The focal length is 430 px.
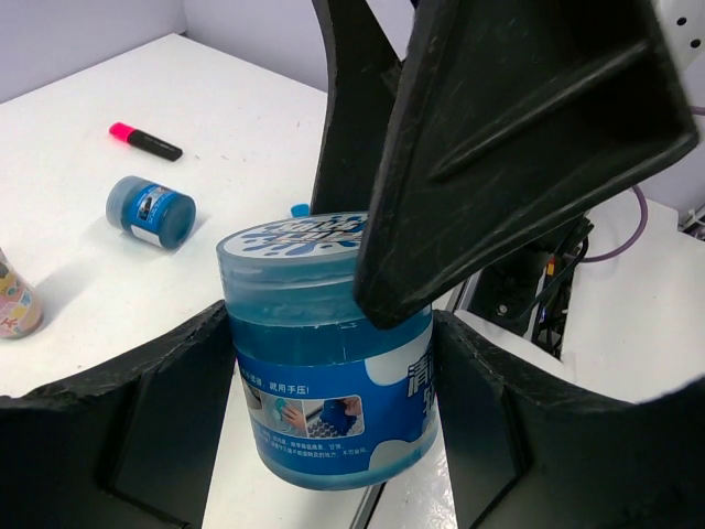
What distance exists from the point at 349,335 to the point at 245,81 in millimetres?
773

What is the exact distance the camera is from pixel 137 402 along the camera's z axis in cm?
8.0

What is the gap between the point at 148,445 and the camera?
0.085 meters

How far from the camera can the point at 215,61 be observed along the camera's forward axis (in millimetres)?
801

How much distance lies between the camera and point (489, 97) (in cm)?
8.7

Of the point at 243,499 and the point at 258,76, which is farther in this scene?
the point at 258,76

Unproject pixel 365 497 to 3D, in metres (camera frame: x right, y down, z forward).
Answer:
(0.010, 0.191, 0.359)

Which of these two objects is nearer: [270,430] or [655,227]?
[270,430]

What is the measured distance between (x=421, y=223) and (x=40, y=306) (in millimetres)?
449

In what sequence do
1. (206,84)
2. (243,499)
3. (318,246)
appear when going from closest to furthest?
1. (318,246)
2. (243,499)
3. (206,84)

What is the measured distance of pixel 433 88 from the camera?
0.082 metres

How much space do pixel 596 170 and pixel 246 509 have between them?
35.3 centimetres

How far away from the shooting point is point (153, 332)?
427 mm

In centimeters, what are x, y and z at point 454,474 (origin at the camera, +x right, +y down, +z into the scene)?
(2.7, 5.5, 11.4)

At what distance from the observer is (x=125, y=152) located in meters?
0.594

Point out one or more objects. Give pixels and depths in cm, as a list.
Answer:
- small round blue roll [325, 375]: 11.1 cm

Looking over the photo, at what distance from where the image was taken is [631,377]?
484mm

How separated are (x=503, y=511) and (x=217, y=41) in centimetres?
98.7
